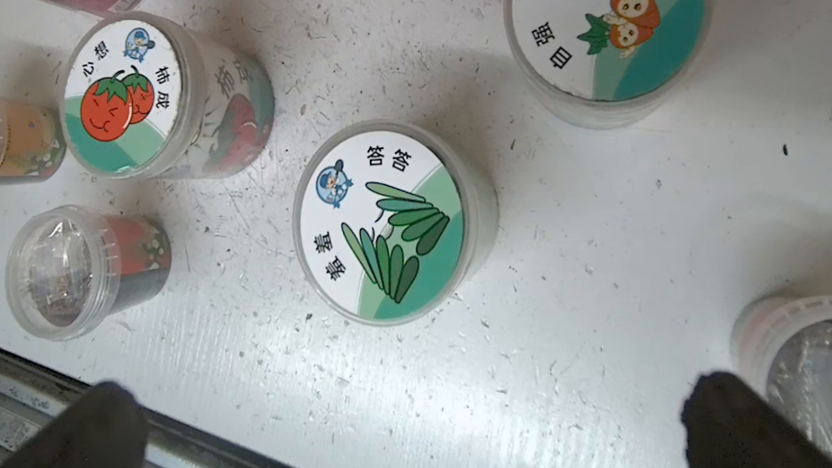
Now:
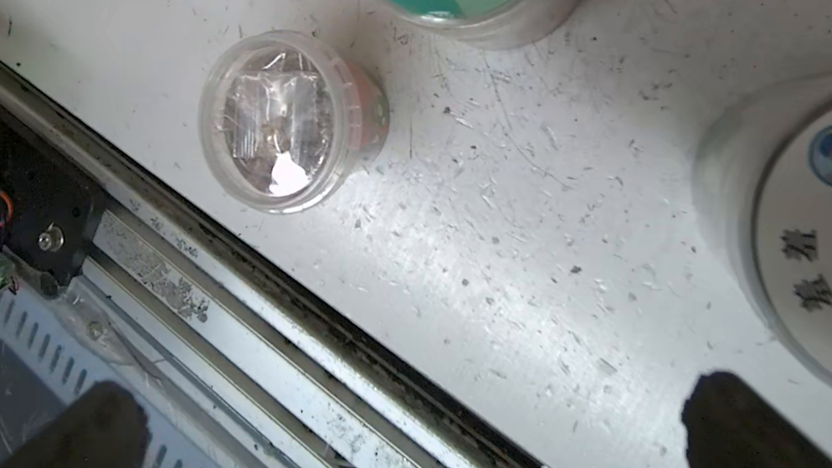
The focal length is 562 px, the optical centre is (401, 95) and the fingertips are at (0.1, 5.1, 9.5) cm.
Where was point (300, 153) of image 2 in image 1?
[79, 289]
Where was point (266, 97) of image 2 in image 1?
[53, 256]
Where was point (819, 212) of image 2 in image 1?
[327, 221]
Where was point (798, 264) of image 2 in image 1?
[324, 254]
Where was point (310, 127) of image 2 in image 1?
[83, 268]
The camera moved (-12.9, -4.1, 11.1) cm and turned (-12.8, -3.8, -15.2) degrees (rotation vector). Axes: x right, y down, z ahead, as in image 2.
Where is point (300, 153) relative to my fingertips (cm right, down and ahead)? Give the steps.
In image 1: (79, 289)
Lens distortion: small
Corrected for the turn = (79, 289) rotated by (12.8, 3.8, 15.2) degrees = (115, 75)
Disparity in x = 115 - 300 = -185 px
Pixels from centre = 115 - 401 = -286 px
Depth = (focal length × move right - pixels from centre × move ahead) / disparity = (562 × (-12.9) - (-286) × 11.1) / (-185) = (-7249.8 - (-3174.6)) / (-185) = -4075.2 / (-185) = 22.0 cm
Right of the camera ≈ -3.9 cm
Down from the camera ≈ 2.1 cm
From the fingertips = (right, down, depth) - fingertips = (-3.9, 2.1, 22.0) - (0.1, 5.1, 9.5) = (-4.0, -3.0, 12.5) cm
Would closing now pinch that exact spot? no
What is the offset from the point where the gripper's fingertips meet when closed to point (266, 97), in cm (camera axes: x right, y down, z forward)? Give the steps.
In image 1: (53, 256)
Lens distortion: small
Corrected for the turn = (53, 256) rotated by (12.8, 3.8, 15.2) degrees = (97, 39)
Disparity in x = 97 - 266 = -169 px
Pixels from centre = 97 - 401 = -304 px
Depth = (focal length × move right - pixels from centre × move ahead) / disparity = (562 × (-12.9) - (-304) × 11.1) / (-169) = (-7249.8 - (-3374.4)) / (-169) = -3875.4 / (-169) = 22.9 cm
Right of the camera = (x - centre x) × depth / focal length = (266 - 401) × 22.9 / 562 = -5.5 cm
Down from the camera = (y - centre y) × depth / focal length = (97 - 95) × 22.9 / 562 = 0.1 cm
From the fingertips = (right, down, depth) - fingertips = (-5.5, 0.1, 22.9) - (0.1, 5.1, 9.5) = (-5.6, -5.0, 13.4) cm
Would closing now pinch that exact spot? no
